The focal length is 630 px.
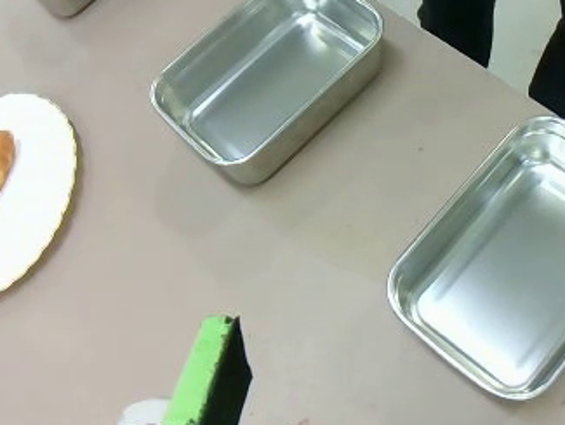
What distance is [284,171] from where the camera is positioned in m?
0.521

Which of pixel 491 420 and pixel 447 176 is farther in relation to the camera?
pixel 447 176

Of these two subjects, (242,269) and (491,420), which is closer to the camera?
(491,420)

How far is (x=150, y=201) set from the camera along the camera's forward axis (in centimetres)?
54.4

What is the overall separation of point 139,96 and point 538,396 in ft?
1.449

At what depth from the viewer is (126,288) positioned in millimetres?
516

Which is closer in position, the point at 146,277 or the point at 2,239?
the point at 146,277

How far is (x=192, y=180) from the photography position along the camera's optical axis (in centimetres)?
54.2

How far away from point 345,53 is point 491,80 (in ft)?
0.437

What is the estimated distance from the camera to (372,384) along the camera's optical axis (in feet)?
1.421

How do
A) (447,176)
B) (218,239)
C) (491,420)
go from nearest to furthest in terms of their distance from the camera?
1. (491,420)
2. (447,176)
3. (218,239)

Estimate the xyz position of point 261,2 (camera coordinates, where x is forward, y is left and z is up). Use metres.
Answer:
(0.544, 0.022, 0.187)

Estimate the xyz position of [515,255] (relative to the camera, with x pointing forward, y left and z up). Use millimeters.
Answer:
(442, -171, -34)

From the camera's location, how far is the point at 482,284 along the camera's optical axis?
1.447 feet

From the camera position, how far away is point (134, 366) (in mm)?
486

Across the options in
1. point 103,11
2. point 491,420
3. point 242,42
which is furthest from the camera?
point 103,11

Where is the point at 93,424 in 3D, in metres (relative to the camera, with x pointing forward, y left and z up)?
(0.476, 0.156, -0.170)

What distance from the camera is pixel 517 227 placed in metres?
0.450

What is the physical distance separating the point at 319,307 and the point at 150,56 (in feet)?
1.034

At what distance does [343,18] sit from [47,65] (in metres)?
0.337

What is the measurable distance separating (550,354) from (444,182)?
0.157m

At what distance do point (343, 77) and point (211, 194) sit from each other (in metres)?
0.148

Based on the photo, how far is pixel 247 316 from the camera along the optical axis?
0.479 metres
